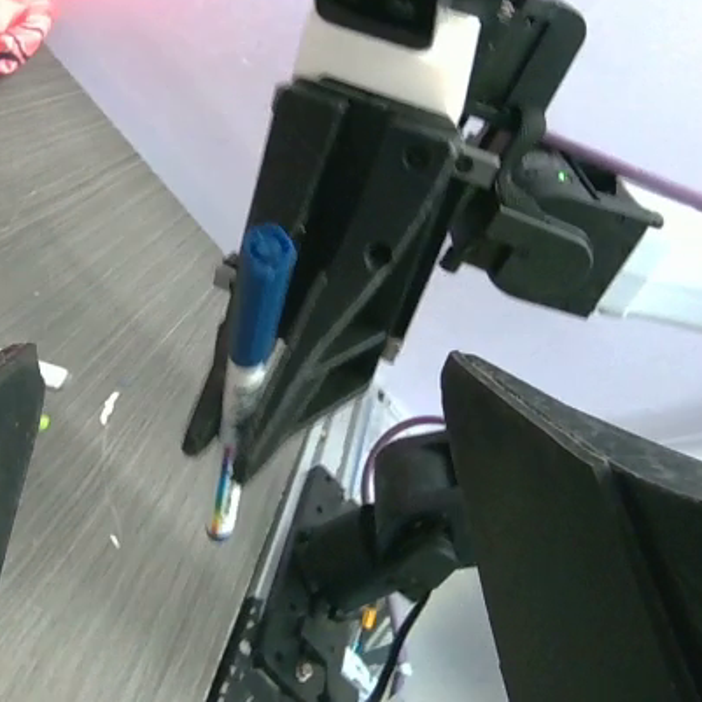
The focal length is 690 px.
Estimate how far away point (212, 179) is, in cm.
73.8
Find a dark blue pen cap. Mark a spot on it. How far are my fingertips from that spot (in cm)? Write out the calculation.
Where the fingertips would meet: at (241, 362), depth ≈ 14.9 cm
Dark blue pen cap: at (268, 256), depth ≈ 16.5 cm
Ahead = object depth - fingertip depth = 16.5 - 14.9 = 1.6 cm
Right of the fingertips ≈ 0.6 cm
Down from the fingertips ≈ -2.4 cm
Straight-line distance = √(ahead² + right² + down²) = √(1.6² + 0.6² + (-2.4)²) = 2.9 cm
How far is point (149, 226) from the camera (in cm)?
62.6
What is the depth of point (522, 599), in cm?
10.2
